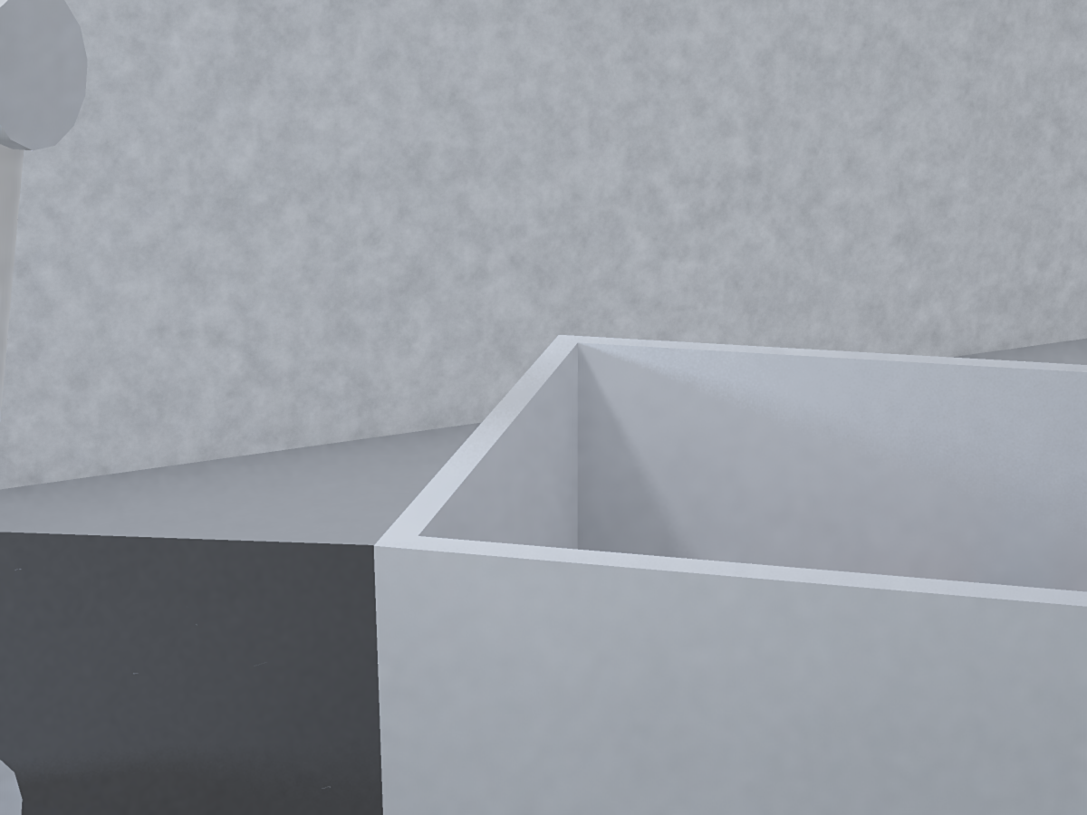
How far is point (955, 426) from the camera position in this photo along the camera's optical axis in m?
0.905

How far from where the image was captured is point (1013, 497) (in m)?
0.909

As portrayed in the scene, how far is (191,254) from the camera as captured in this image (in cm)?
415.2

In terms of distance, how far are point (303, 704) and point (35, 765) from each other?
0.149 meters

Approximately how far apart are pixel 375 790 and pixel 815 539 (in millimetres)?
258

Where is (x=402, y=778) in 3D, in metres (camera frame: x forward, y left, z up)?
(0.700, 0.053, -0.140)

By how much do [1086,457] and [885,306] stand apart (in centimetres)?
413.6

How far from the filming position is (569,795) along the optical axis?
0.685 metres

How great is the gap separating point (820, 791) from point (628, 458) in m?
0.314

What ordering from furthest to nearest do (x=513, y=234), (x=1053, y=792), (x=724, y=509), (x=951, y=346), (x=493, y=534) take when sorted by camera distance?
(x=951, y=346)
(x=513, y=234)
(x=724, y=509)
(x=493, y=534)
(x=1053, y=792)

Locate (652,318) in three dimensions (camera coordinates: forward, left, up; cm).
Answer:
(468.4, -27.5, 22.5)

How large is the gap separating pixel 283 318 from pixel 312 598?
10.328 feet

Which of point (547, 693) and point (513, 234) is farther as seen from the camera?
point (513, 234)

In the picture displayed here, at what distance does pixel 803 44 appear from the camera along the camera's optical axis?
4.647 meters

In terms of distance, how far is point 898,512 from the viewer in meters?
0.925

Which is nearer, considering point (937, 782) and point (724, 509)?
point (937, 782)

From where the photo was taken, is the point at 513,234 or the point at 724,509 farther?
the point at 513,234

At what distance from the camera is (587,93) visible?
444.1 cm

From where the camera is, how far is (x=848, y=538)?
93.5 cm

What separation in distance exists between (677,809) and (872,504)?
0.959 feet

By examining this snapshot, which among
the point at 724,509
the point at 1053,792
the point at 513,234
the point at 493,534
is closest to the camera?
the point at 1053,792

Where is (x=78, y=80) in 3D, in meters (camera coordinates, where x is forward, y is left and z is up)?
(0.686, 0.172, 0.121)

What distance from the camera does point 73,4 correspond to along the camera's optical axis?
153.63 inches
